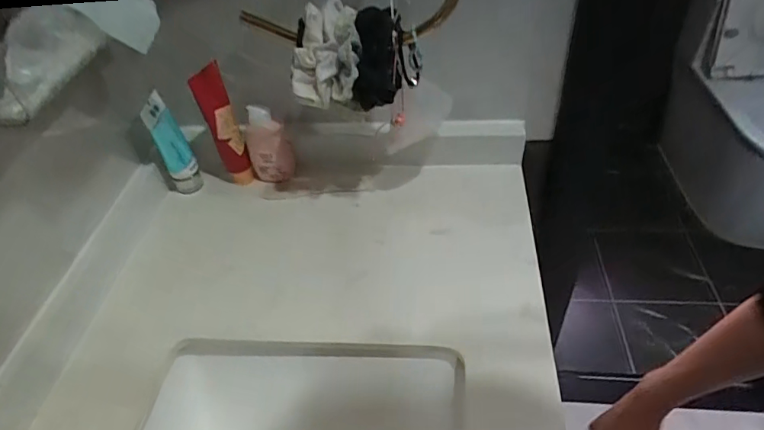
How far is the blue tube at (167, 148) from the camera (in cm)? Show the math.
Edge pixels: (148, 96), (195, 192)
True span: about 13.8 cm
Span in pixels = sqrt((195 - 148)^2 + (192 - 96)^2) = 107 px
Focal length: about 480 px
Depth = focal length * true span / span in pixels = 480 * 13.8 / 107 = 61.9 cm
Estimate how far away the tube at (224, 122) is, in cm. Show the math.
Edge pixels: (201, 68), (241, 184)
True span: about 15.6 cm
Span in pixels = sqrt((241 - 201)^2 + (184 - 68)^2) = 123 px
Depth = focal length * true span / span in pixels = 480 * 15.6 / 123 = 60.9 cm
